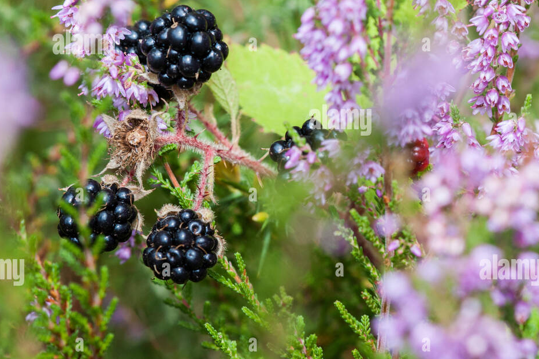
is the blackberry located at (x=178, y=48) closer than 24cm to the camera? yes
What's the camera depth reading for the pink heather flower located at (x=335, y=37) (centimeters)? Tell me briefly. 13.8cm.
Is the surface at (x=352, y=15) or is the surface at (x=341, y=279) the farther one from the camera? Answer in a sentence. I think the surface at (x=341, y=279).
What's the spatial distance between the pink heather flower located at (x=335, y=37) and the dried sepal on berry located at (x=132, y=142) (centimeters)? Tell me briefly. About 4.7cm, straight-line.
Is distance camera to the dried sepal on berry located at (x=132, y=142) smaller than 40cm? yes
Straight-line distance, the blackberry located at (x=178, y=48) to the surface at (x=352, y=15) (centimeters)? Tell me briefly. Best guess: 3.7cm.
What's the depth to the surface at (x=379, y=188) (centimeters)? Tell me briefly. Approximately 15.1cm.
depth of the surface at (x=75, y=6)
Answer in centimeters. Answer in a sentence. The surface at (x=75, y=6) sits about 15.5cm away.
